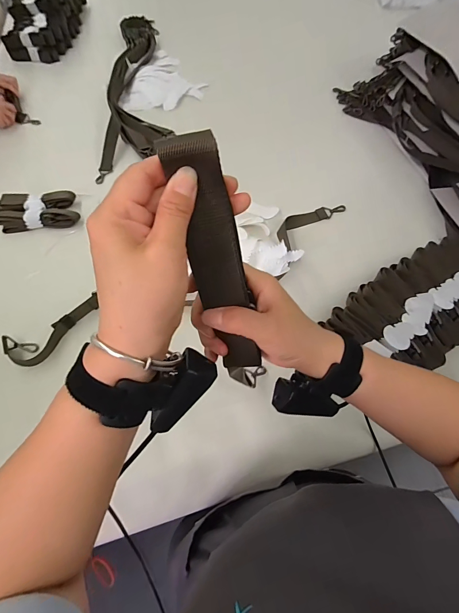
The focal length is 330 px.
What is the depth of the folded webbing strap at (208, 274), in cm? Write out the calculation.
Endpoints: (178, 134), (254, 387)
True size ≈ 21.0 cm
Apparent size = sqrt((254 - 178)^2 + (387 - 134)^2) = 264 px
Depth = focal length * true size / apparent size = 330 * 21.0 / 264 = 26.2 cm
